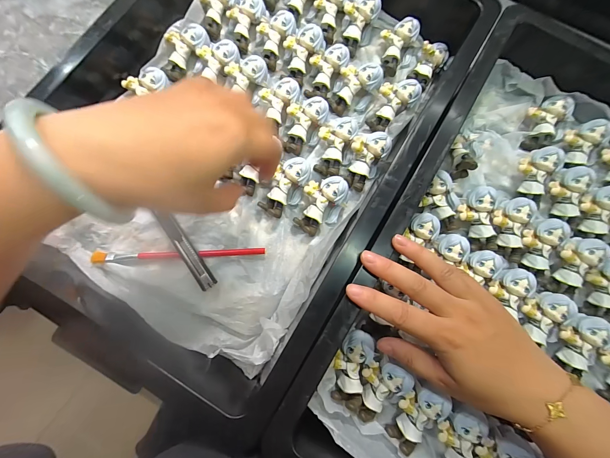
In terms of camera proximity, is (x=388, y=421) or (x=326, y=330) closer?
(x=326, y=330)

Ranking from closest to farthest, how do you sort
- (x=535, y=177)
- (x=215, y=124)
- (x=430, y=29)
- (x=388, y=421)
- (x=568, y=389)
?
(x=215, y=124) → (x=568, y=389) → (x=388, y=421) → (x=535, y=177) → (x=430, y=29)

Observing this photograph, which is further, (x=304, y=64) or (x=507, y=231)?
(x=304, y=64)

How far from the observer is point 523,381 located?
0.179 meters

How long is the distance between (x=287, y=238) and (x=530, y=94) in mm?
306

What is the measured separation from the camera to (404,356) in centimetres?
21.0

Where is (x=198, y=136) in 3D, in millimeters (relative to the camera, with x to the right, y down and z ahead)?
(-56, -49, 146)

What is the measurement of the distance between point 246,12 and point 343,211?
0.790 feet

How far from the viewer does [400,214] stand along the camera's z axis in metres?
0.223

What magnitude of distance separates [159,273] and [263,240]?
103 millimetres

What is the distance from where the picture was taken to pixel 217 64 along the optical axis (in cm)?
29.2

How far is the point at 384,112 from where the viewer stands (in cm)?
28.9

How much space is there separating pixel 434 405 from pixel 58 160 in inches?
11.55

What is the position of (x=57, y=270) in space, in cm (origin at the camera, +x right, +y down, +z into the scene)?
(-24.3, 4.1, 27.4)

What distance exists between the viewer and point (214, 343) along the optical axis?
0.253 metres

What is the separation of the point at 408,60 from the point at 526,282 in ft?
0.852

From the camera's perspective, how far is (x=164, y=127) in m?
0.139

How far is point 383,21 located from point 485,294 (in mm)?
309

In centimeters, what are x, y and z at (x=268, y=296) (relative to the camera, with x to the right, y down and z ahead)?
(-3.5, 6.4, 26.1)

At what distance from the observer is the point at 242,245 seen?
0.277m

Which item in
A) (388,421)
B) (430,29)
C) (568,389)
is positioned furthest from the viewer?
(430,29)

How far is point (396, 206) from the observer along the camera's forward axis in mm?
225

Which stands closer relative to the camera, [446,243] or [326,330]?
[326,330]
